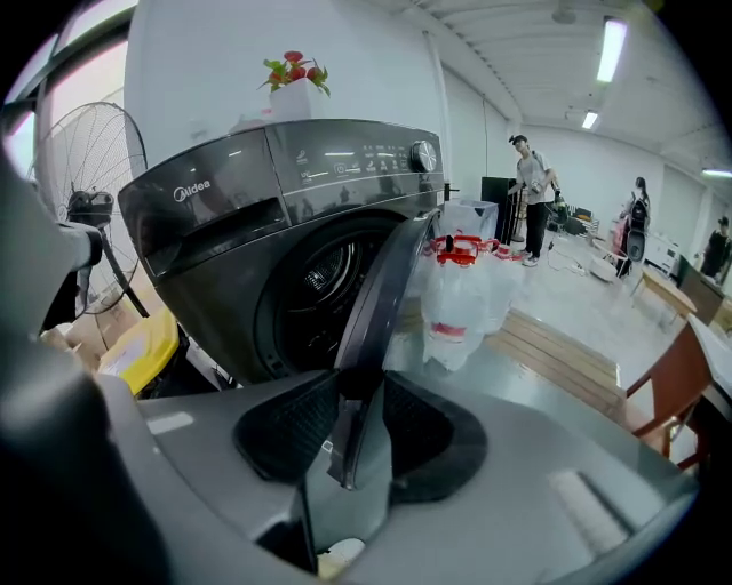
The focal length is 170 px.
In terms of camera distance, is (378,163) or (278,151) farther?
(378,163)

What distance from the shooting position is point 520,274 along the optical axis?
0.666 metres

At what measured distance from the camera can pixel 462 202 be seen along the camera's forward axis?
143.1 cm

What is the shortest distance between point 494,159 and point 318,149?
4.015 meters

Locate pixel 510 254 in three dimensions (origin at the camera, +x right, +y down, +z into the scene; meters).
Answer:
(0.704, -0.160, 0.681)

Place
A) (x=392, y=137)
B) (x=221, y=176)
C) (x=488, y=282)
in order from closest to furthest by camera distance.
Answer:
(x=221, y=176) < (x=392, y=137) < (x=488, y=282)

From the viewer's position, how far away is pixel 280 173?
17.4 cm

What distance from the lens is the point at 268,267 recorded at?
0.213 metres

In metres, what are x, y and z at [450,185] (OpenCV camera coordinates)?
(0.874, -1.047, 1.520)

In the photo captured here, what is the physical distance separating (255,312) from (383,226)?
252 millimetres

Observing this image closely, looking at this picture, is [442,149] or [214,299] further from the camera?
[442,149]

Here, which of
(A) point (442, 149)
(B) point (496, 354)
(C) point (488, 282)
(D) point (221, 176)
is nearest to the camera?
(D) point (221, 176)

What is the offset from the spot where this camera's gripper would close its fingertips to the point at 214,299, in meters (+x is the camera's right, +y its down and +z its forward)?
(-0.193, -0.036, 0.080)

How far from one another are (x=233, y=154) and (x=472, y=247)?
2.185ft

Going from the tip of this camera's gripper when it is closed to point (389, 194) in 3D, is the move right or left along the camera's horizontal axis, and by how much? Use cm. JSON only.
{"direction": "right", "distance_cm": 4.9}

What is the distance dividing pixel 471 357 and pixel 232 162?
97.9cm

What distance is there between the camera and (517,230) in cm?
243.7

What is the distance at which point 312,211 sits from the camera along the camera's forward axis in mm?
216

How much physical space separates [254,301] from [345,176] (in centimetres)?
22.1

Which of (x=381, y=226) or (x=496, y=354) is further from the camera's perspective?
(x=496, y=354)

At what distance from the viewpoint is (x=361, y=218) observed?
0.868 feet

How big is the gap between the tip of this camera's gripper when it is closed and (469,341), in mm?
661

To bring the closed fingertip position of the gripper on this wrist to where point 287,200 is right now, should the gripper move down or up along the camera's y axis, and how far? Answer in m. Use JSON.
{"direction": "up", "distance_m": 0.162}

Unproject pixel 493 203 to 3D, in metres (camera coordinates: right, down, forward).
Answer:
(1.168, -0.759, 1.266)

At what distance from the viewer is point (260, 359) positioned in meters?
0.268

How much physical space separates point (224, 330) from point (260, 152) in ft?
0.803

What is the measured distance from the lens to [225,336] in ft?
0.703
